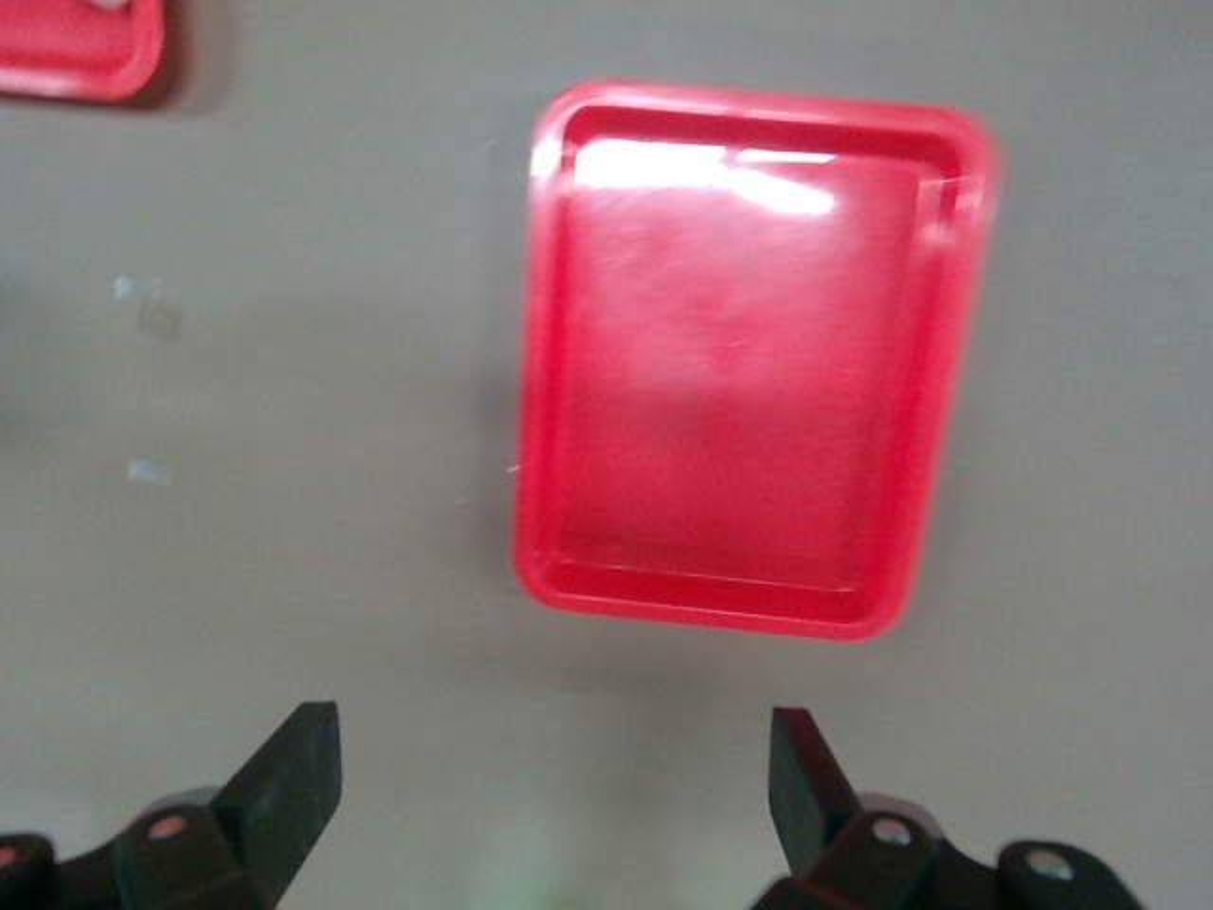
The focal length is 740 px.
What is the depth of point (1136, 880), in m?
0.56
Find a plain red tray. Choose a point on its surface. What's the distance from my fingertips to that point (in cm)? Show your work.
Where the fingertips would meet: pixel (563, 725), depth ≈ 16.4 cm
Plain red tray: pixel (751, 264), depth ≈ 46.1 cm
Forward = object depth - fingertip depth = 46.1 - 16.4 = 29.7 cm
Right of the fingertips ≈ 9.9 cm
Down from the fingertips ≈ -18.2 cm
Distance = √(forward² + right² + down²) = √(29.7² + 9.9² + (-18.2)²) = 36.2 cm
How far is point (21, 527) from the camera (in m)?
0.55
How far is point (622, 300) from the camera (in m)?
0.47
